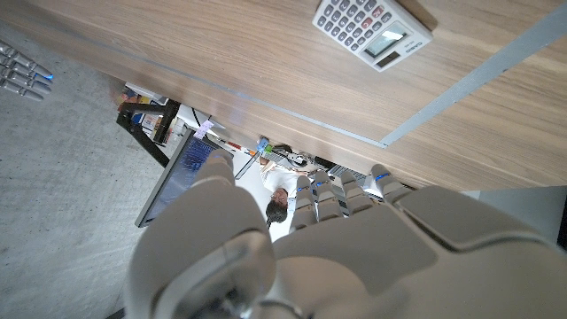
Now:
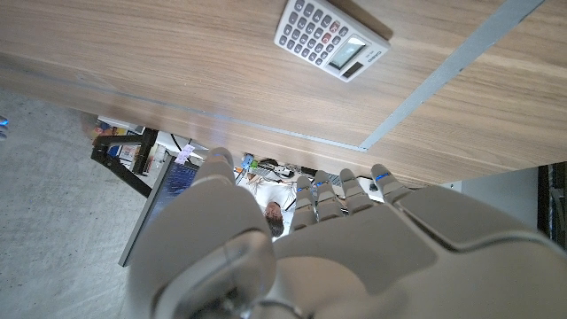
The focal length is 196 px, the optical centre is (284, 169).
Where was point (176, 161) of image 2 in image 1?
[195, 135]
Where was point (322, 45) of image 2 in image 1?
[361, 30]
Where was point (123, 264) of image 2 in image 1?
[139, 225]
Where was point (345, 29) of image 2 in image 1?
[389, 15]
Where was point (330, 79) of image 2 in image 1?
[363, 67]
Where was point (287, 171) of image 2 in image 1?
[300, 159]
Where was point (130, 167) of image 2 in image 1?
[151, 136]
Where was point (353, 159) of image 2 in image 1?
[370, 154]
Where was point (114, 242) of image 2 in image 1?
[130, 205]
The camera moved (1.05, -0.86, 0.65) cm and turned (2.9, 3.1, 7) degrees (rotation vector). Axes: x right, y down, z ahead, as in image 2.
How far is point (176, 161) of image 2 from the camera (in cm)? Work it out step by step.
In image 1: (195, 135)
Lens distortion: small
Corrected for the turn = (195, 135) rotated by (-2.9, -3.1, -7) degrees = (180, 156)
Parallax in y = 156 − 161 = -5 px, too small to triangulate
Estimated depth ≈ 72.4 cm
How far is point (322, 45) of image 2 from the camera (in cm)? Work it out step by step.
In image 1: (361, 30)
Lens distortion: small, but non-square pixels can throw off triangulation
Estimated depth ≈ 17.0 cm
